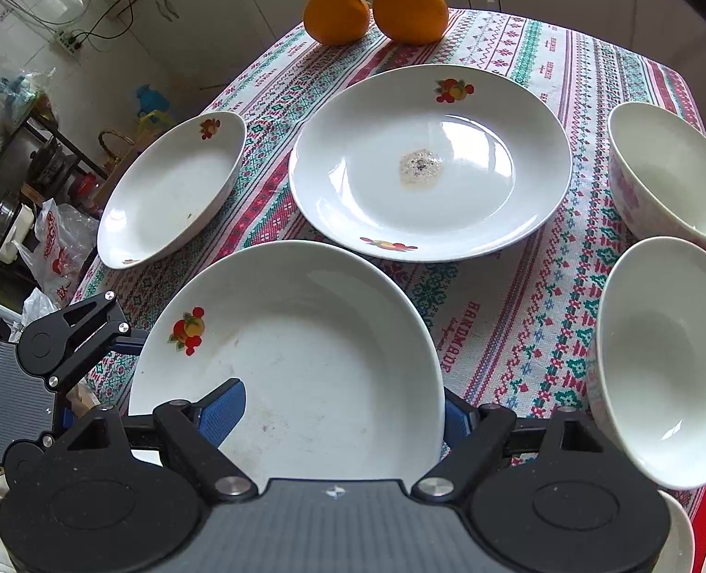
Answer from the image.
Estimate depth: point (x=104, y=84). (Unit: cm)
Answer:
114.3 cm
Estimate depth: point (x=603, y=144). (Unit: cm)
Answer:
19.3 cm
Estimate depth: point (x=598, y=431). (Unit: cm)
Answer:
6.9 cm
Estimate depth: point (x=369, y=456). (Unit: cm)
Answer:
13.1 cm
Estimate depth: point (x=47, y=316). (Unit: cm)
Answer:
16.2 cm
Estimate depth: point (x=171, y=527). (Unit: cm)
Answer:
3.9 cm
